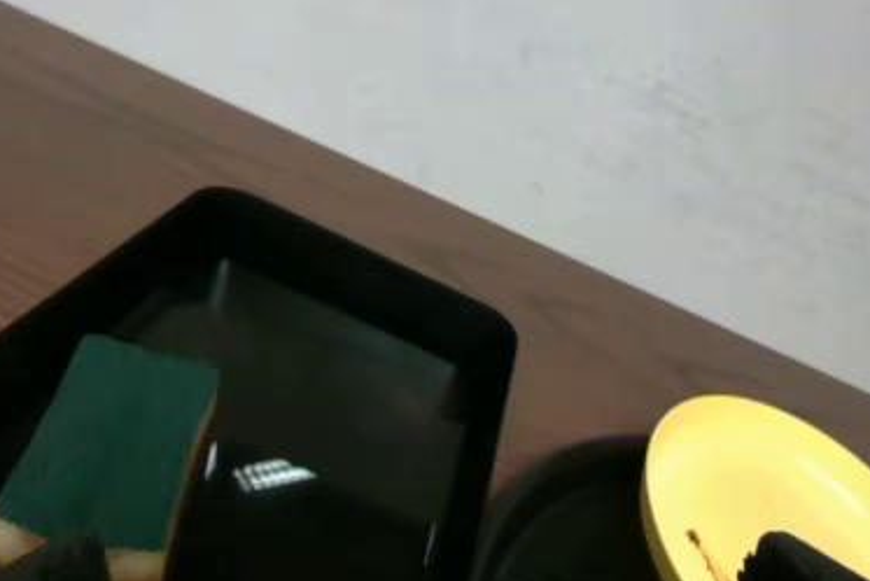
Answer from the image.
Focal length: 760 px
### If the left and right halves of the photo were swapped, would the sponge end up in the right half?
Yes.

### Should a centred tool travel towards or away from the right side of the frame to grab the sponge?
Away from.

